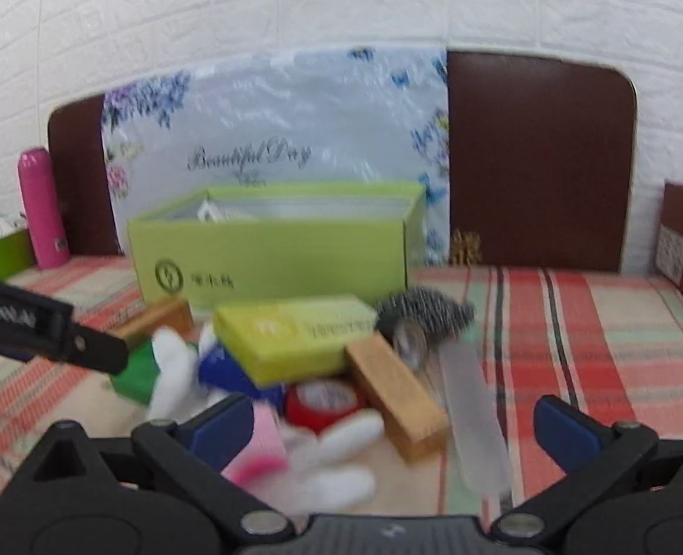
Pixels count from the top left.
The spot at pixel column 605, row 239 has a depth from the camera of 16.9 inches.
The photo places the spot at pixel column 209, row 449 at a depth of 3.9 inches.
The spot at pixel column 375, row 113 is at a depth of 18.0 inches.
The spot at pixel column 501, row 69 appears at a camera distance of 16.0 inches.
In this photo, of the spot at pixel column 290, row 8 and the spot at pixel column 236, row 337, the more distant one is the spot at pixel column 290, row 8.
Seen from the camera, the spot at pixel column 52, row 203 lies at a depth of 23.3 inches.
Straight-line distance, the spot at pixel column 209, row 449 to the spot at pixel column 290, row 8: 20.3 inches.
